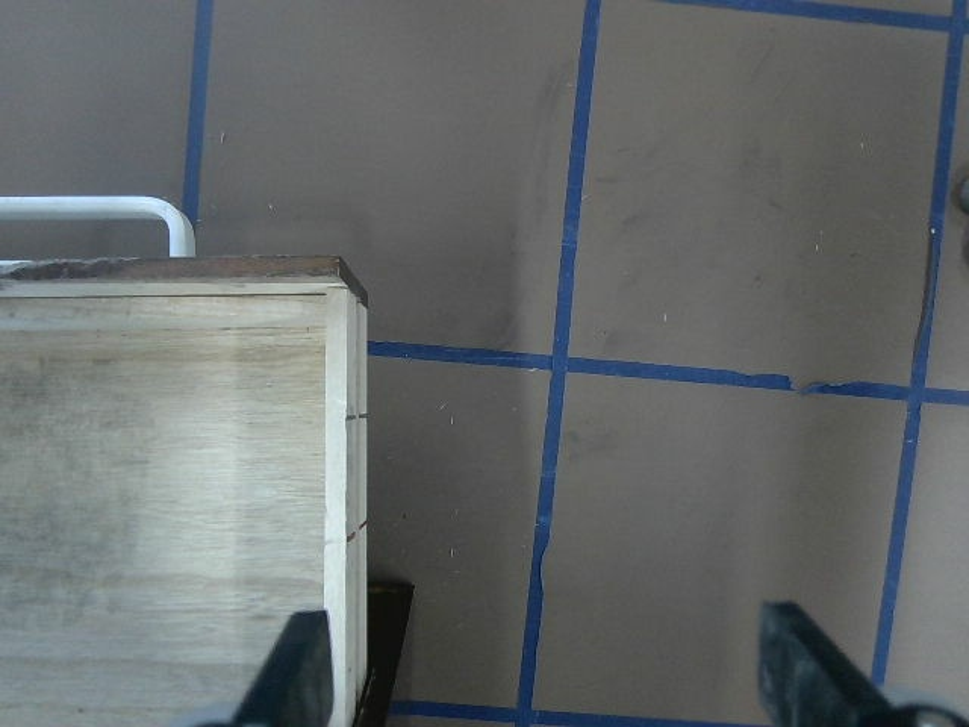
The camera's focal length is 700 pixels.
In the image from the wrist camera, what shift lines the gripper up on the white bar handle at (15, 208)? [centimetres]
22.4 cm to the left, then 11.2 cm up
With 40 cm more along my pointing direction, would I still be short of the white bar handle at (15, 208)? Answer yes or no.
No
